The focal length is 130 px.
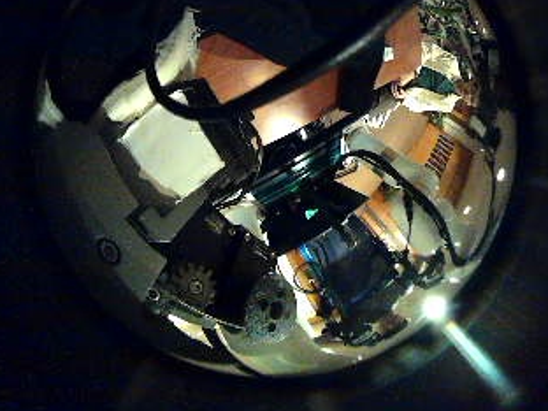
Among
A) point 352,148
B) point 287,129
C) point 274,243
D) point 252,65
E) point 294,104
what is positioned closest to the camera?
point 252,65

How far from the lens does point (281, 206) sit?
0.522m

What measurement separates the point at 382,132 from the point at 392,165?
7.520 ft

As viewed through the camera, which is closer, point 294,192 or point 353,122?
point 353,122

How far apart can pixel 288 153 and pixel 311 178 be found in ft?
0.484

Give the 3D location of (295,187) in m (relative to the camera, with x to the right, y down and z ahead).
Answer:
(0.074, -0.060, 0.456)

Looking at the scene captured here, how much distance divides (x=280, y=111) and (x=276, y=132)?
4.0 cm

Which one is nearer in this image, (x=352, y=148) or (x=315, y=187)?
(x=352, y=148)

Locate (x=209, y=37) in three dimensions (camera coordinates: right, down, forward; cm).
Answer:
(-8.2, -17.5, 5.5)

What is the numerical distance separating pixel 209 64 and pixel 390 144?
11.519ft

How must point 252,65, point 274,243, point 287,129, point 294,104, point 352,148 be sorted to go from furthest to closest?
point 274,243 → point 352,148 → point 287,129 → point 294,104 → point 252,65

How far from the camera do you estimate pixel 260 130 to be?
0.634 ft

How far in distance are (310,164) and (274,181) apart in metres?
0.120

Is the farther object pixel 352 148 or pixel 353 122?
pixel 352 148

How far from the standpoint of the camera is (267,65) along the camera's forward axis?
0.107 m

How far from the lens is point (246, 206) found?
1.317ft

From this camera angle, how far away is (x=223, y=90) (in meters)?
0.121

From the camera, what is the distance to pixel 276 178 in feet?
1.256

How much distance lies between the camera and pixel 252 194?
0.397m

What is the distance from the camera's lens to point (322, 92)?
16.4cm

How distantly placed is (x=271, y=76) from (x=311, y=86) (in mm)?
78

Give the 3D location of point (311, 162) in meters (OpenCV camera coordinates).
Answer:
(0.116, -0.124, 0.386)

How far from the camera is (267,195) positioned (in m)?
0.435
